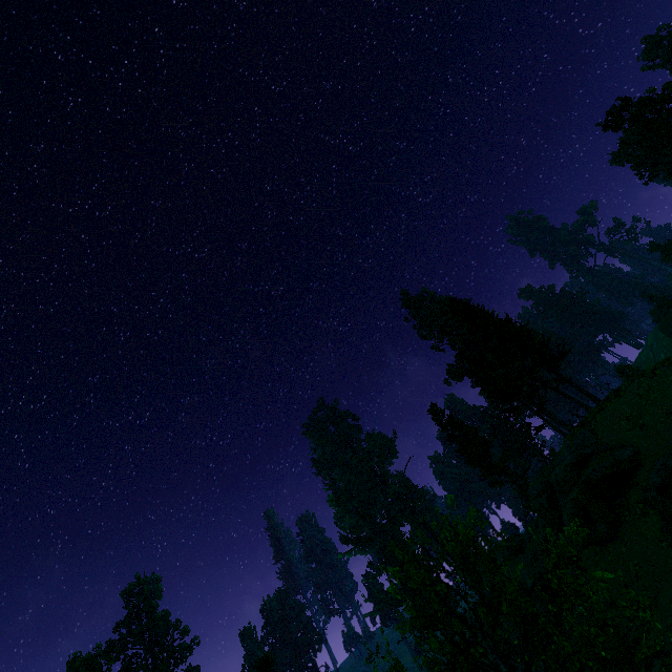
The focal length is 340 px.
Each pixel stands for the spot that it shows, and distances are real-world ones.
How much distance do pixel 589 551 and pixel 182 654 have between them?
8527 cm

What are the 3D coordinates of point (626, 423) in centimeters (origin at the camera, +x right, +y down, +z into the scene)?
(1796, 542, 2078)

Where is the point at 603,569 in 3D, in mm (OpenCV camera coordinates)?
(17286, 15112, 21734)

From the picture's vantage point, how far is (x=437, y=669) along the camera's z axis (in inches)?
288

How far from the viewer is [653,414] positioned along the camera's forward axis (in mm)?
19422

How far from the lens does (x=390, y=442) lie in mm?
73250

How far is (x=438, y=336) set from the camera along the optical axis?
2432 inches

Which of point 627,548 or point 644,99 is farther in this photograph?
point 644,99

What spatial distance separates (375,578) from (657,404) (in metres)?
79.7

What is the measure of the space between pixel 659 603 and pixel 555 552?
1707cm

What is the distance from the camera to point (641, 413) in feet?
66.2

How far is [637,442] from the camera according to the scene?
19594mm

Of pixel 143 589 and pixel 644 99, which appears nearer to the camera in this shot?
pixel 644 99

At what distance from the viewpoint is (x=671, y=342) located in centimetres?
5884

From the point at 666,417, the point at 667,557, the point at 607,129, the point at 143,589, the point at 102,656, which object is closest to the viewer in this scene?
the point at 667,557

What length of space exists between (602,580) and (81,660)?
85.7 metres

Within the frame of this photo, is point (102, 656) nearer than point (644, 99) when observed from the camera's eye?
No

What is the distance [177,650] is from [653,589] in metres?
89.4

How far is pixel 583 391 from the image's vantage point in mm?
27453

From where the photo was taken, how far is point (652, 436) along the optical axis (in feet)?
62.1

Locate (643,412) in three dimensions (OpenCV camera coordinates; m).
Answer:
(18.37, 4.55, 20.09)

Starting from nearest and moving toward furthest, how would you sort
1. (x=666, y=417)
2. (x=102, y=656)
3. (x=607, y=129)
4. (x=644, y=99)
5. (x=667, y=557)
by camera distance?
(x=667, y=557)
(x=666, y=417)
(x=644, y=99)
(x=607, y=129)
(x=102, y=656)

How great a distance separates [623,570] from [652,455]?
732cm
